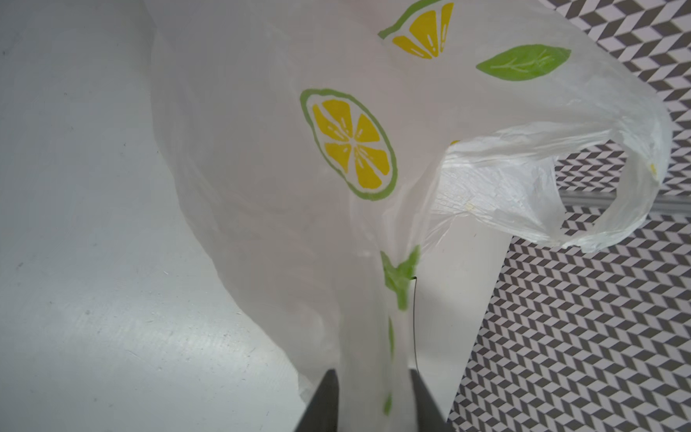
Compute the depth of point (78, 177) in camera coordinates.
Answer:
~0.234 m
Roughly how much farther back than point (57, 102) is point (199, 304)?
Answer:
~0.082 m
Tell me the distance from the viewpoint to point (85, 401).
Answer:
~0.253 m
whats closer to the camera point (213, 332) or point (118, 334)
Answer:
point (118, 334)
